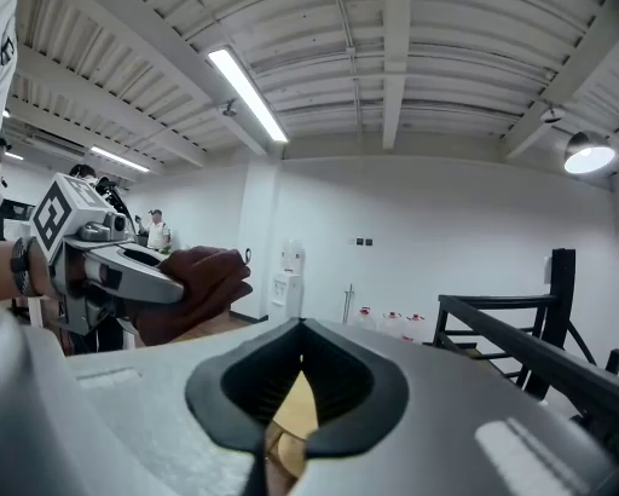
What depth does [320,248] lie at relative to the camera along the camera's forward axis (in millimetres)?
2261

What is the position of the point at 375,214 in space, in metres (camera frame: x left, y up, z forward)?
(-0.788, 0.388, 2.084)

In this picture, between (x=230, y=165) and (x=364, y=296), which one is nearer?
(x=364, y=296)

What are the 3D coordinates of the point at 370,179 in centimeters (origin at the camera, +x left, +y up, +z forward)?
(-75.9, 83.0, 208.9)

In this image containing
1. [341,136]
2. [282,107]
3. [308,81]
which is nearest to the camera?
[308,81]

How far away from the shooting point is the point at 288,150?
2.363 meters

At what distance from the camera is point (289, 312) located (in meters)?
2.161

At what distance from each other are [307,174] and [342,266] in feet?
4.195

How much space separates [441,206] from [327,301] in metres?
1.787

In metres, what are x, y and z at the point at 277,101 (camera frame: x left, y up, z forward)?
(0.341, 1.602, 1.608)

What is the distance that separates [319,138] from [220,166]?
1.720m

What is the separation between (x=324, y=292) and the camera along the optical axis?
7.340 feet

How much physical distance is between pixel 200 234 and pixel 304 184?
6.310ft

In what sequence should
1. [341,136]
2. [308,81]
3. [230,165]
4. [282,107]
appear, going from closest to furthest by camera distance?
[308,81], [282,107], [341,136], [230,165]

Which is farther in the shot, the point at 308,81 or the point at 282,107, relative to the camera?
the point at 282,107

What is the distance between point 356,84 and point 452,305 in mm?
1903

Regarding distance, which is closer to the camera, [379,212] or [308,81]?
[308,81]

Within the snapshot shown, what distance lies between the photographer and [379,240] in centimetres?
207.4

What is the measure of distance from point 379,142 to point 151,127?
3168 mm

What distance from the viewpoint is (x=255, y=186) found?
235.8 cm

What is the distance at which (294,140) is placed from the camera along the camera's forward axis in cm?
233.9

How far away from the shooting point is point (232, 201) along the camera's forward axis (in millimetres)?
2582

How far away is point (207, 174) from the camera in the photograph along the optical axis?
2.763 meters
